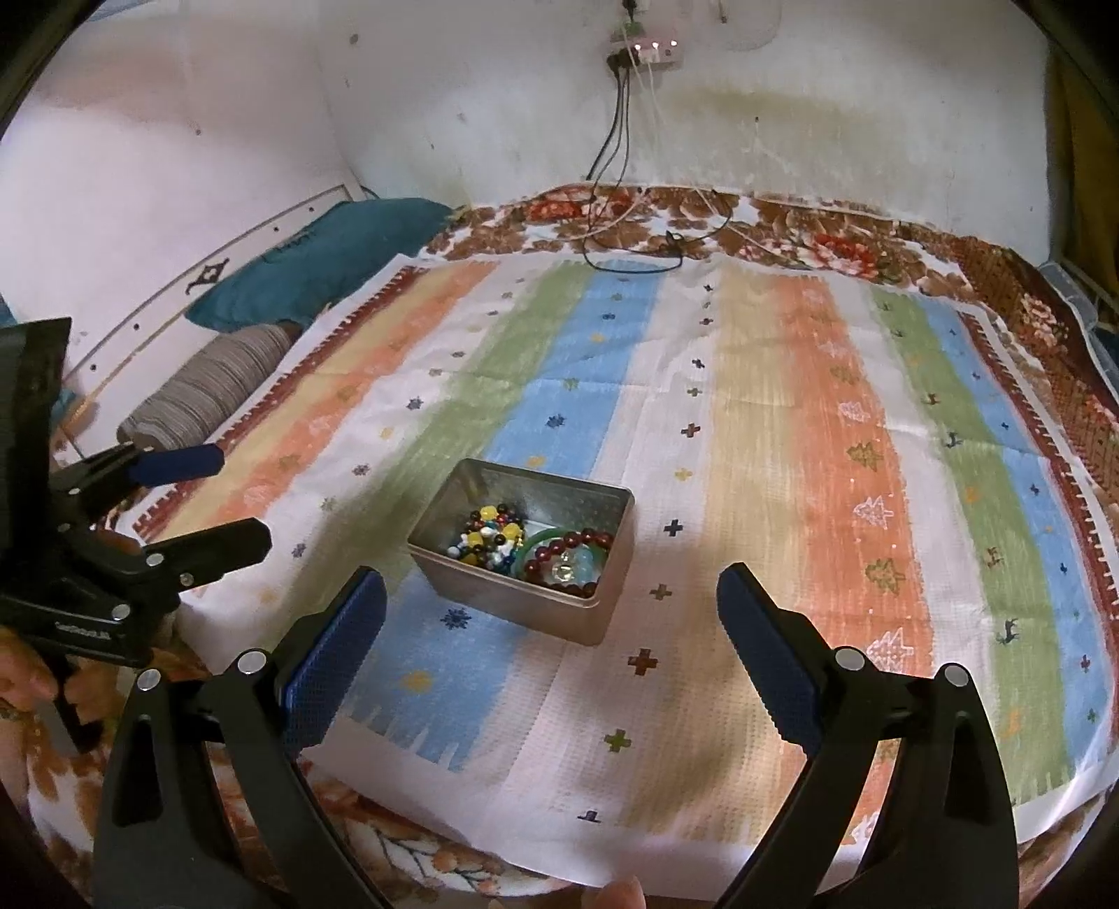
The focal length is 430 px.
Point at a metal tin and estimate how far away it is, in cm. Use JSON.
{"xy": [553, 500], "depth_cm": 33.0}
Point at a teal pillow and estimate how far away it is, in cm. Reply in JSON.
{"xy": [340, 250], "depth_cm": 81.0}
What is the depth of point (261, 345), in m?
0.64
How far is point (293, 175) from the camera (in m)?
0.88
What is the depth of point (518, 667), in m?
0.27
